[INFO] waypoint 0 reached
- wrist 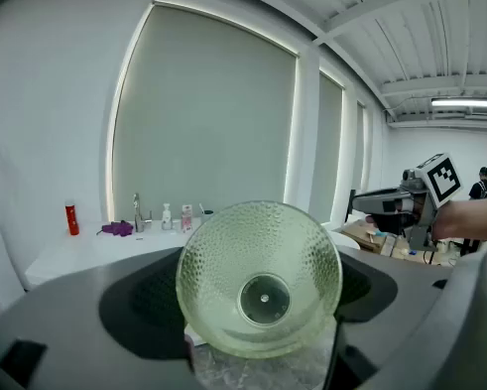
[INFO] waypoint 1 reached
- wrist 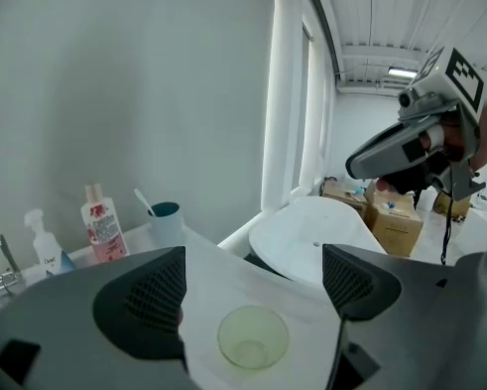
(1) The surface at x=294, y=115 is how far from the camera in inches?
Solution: 37.9
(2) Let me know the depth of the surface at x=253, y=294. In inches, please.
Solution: 11.0
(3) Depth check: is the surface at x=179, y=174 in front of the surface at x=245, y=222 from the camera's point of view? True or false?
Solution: true
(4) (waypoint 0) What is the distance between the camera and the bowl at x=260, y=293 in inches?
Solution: 3.8
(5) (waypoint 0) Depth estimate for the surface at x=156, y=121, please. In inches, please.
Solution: 36.1
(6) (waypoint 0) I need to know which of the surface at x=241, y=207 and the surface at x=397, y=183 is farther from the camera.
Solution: surface at x=397, y=183
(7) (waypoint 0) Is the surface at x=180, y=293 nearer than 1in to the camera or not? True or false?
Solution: false
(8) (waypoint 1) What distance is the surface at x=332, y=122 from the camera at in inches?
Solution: 103.3
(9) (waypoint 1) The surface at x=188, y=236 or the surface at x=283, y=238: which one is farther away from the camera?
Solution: surface at x=283, y=238
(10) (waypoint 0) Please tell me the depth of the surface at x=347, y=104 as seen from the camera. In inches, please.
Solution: 65.9
